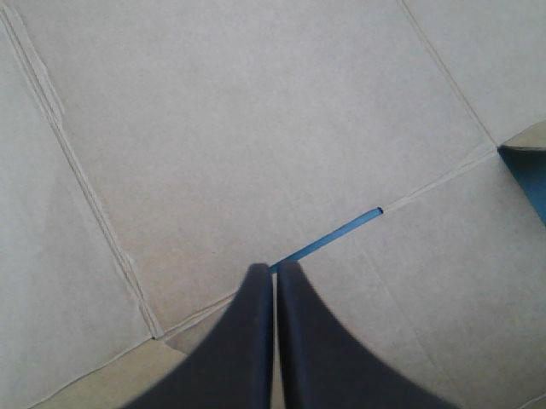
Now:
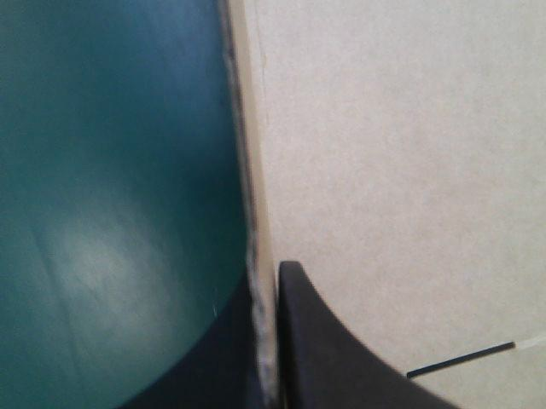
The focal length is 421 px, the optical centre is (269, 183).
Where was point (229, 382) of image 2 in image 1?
on the gripper
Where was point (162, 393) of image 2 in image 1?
on the gripper
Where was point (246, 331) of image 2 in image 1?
on the gripper
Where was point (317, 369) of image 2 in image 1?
on the gripper
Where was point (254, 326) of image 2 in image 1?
on the gripper
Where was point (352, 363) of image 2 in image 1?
on the gripper
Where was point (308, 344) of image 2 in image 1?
on the gripper
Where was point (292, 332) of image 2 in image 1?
on the gripper
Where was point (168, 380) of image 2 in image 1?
on the gripper
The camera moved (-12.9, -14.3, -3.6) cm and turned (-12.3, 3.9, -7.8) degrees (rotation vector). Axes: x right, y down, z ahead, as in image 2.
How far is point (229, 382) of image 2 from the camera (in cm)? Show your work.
Match in image 1: it moves with the camera, so can't triangulate
Depth ≈ 6.5 cm
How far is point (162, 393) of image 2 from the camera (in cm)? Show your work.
Match in image 1: it moves with the camera, so can't triangulate
Depth ≈ 6.2 cm
